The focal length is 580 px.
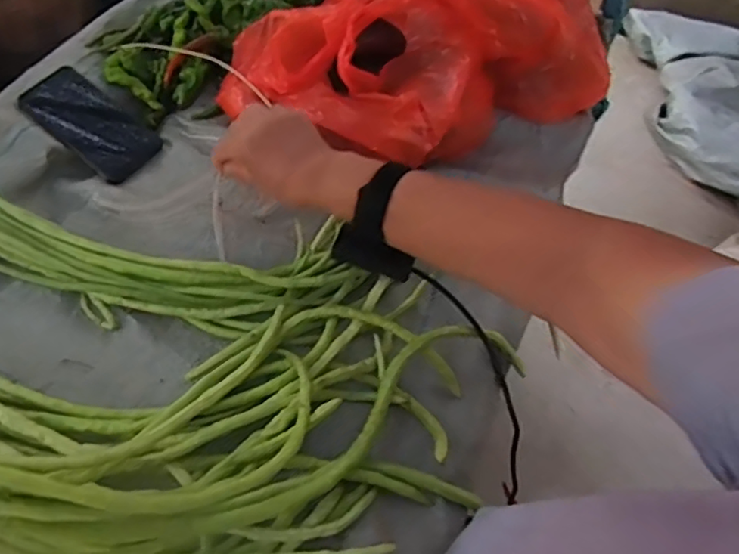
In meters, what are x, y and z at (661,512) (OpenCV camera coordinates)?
(0.115, 0.094, 0.272)

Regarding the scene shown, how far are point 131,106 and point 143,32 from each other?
11.3 cm

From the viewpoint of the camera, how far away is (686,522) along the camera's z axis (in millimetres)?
263

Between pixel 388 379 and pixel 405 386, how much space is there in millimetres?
29

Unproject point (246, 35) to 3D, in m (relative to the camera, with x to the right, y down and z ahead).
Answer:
(-0.147, -0.291, 0.650)

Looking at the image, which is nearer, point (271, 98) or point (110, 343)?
point (110, 343)

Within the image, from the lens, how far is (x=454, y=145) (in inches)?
24.31

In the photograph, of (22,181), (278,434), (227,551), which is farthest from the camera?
(22,181)

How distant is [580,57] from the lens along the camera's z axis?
26.05 inches

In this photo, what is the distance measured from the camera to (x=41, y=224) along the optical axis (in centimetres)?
52.4

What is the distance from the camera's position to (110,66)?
646 mm

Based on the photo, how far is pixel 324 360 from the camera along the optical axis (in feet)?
1.65

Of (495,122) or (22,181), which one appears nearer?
(22,181)

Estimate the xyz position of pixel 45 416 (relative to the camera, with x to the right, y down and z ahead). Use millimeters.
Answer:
(-254, 110, 428)

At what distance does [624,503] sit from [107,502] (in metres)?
0.27

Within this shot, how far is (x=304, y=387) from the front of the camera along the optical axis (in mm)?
470

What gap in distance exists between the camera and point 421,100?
598 millimetres

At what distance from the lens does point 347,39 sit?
0.59m

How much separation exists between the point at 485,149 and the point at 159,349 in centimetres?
42.5

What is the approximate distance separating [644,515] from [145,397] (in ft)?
1.21

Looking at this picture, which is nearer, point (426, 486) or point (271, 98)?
point (426, 486)

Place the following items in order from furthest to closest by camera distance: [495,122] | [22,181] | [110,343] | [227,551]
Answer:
[495,122] → [22,181] → [110,343] → [227,551]

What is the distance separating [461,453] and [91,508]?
0.29 m
